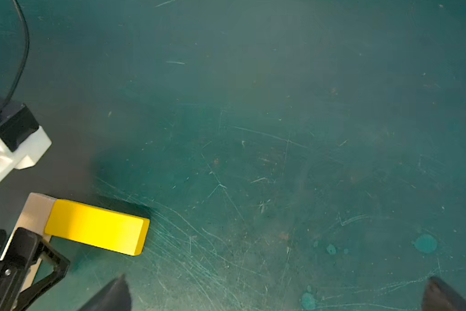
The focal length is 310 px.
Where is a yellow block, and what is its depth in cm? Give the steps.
Pixel: (103, 228)
Edges: (49, 215), (145, 238)
Span in the image = √((145 - 49)² + (238 - 215)²) = 99 px
Physical span ≈ 9.5 cm
Distance from the camera = focal length × physical span / span in the image = 310 × 9.5 / 99 = 29.7 cm
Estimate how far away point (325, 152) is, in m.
0.312
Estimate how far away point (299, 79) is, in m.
0.335
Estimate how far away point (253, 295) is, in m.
0.278
